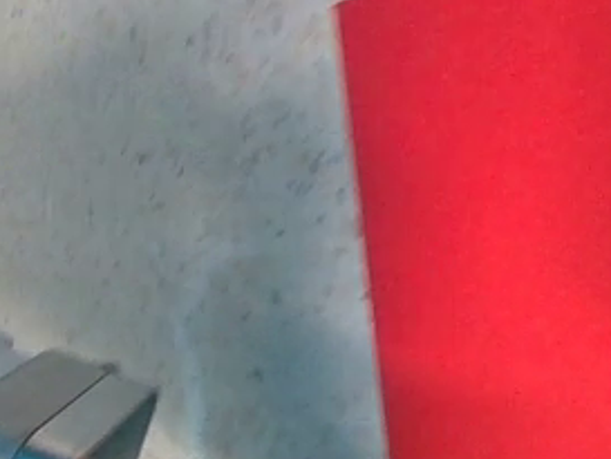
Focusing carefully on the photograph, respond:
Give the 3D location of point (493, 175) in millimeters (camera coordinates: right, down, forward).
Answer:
(28, -8, 127)

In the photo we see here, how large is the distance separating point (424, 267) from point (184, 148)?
0.13 meters

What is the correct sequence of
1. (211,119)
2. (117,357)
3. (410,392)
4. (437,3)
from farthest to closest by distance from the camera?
(117,357) > (211,119) > (410,392) > (437,3)

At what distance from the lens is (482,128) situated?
5.10 inches

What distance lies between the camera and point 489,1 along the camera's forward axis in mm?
125

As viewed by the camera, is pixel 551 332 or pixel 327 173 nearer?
pixel 551 332

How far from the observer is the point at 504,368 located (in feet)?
0.43

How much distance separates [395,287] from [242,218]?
3.18 inches

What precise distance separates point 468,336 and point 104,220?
0.22 metres

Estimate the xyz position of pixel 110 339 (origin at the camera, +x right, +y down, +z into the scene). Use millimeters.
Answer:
(-72, 42, 350)

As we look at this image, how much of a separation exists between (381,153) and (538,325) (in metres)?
0.05

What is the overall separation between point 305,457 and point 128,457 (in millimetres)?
58

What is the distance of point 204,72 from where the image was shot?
0.25 metres

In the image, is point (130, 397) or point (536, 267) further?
point (130, 397)

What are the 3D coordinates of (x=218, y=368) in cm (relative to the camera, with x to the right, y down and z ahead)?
(-2.5, 4.1, 26.3)

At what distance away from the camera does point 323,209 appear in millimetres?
200

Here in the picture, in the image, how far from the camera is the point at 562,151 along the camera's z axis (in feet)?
0.37

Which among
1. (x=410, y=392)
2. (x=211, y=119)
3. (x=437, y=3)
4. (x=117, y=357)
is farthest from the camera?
(x=117, y=357)

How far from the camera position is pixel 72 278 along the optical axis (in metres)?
0.39

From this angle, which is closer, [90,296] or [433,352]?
[433,352]

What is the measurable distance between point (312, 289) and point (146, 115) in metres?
0.10

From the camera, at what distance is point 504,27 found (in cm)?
12.2

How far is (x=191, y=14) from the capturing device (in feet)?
0.82
